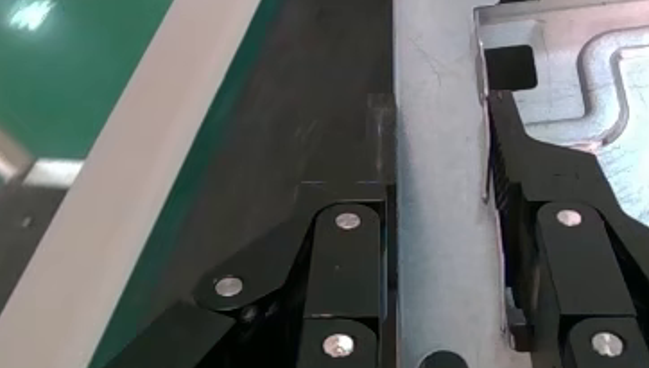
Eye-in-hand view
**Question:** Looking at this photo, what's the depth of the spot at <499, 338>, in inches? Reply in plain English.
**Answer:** The camera sees the spot at <499, 338> at a depth of 5.1 inches.

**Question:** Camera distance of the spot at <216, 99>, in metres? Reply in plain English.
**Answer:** From the lens, the spot at <216, 99> is about 0.290 metres away.

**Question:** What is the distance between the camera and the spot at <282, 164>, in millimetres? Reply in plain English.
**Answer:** Measured from the camera, the spot at <282, 164> is 257 millimetres away.

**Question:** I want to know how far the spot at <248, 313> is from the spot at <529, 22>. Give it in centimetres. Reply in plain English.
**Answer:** The Euclidean distance from the spot at <248, 313> to the spot at <529, 22> measures 13.7 centimetres.

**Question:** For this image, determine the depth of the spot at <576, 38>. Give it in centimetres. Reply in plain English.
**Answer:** Looking through the camera, the spot at <576, 38> is about 20.6 centimetres away.

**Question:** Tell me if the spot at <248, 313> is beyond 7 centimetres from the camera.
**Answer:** yes

